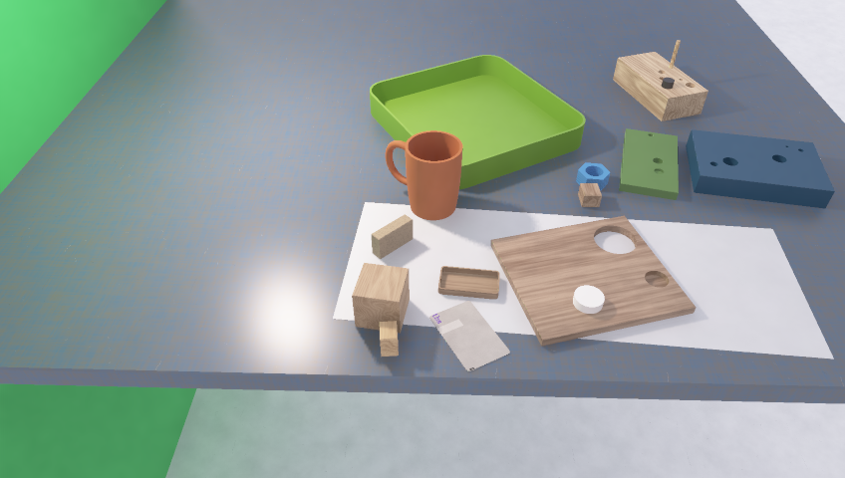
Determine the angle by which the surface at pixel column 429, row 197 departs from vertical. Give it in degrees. Roughly 4°
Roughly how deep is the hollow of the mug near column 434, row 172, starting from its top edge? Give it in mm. Roughly 94 mm
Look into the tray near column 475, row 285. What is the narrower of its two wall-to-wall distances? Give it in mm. Roughly 35 mm
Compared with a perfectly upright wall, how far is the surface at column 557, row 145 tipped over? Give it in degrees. Roughly 0°
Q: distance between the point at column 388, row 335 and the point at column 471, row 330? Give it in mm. Roughly 99 mm
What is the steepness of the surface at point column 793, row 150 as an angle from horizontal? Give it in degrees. Roughly 1°
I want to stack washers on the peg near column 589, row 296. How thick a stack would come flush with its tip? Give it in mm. Roughly 11 mm
